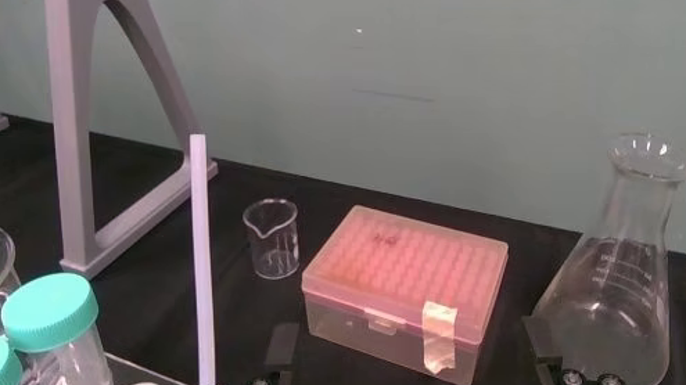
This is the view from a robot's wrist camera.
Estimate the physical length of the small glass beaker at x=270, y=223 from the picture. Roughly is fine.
Roughly 60 millimetres.
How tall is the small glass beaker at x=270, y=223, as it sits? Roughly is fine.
Roughly 49 millimetres.
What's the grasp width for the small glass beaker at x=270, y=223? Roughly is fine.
Roughly 34 millimetres.
